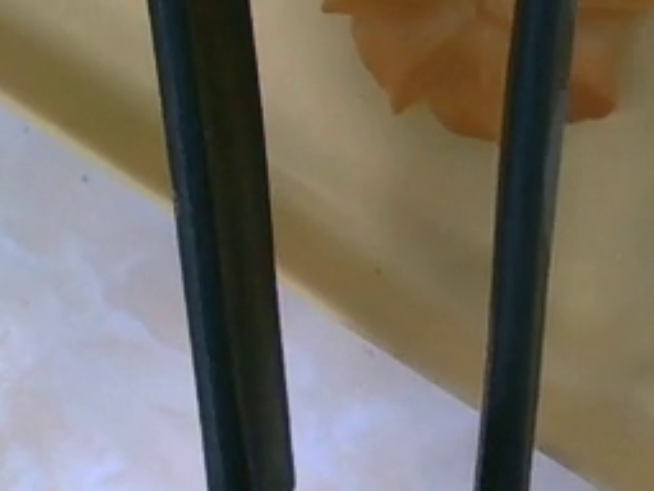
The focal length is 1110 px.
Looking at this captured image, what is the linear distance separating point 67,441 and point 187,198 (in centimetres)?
10.5

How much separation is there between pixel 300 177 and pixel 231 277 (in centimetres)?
5.1

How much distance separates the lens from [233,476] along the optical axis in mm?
122

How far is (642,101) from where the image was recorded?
150mm

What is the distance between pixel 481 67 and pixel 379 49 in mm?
14

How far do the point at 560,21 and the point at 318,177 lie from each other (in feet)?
0.16

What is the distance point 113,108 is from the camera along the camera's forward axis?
6.50 inches

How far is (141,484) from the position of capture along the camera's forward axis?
0.20 m

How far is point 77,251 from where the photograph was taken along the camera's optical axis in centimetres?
18.8

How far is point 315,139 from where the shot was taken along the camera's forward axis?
0.531ft

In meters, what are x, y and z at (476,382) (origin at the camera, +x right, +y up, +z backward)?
(0.022, -0.020, -0.161)

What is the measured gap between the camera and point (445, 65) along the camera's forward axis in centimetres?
14.4

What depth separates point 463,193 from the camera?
16.0 centimetres

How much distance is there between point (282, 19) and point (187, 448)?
8.0 centimetres

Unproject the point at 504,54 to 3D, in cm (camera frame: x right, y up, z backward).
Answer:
(2.3, 2.4, -14.1)

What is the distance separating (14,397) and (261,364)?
0.09 meters

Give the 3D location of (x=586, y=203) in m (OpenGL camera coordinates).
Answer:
(0.037, 0.006, -0.157)

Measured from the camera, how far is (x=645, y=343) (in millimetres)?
162
